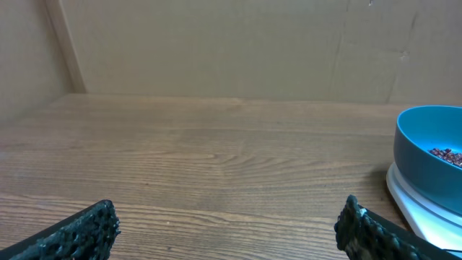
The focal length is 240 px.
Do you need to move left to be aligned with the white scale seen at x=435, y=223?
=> Nope
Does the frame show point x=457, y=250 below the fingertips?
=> Yep.
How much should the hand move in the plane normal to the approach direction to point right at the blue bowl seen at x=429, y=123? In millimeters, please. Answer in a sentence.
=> Aligning the claw with the blue bowl seen at x=429, y=123 in the gripper frame takes 281 mm to the right and 65 mm down.
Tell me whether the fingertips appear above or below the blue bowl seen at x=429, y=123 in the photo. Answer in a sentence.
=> In the photo, the fingertips are below the blue bowl seen at x=429, y=123.
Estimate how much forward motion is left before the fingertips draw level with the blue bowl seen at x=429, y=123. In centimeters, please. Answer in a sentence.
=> The approach-axis offset between the TCP and the blue bowl seen at x=429, y=123 is 23.2 cm.
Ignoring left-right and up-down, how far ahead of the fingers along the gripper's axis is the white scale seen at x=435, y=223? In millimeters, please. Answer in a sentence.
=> Along the gripper's pointing direction, the white scale seen at x=435, y=223 lies ahead of the fingertips by 116 mm.
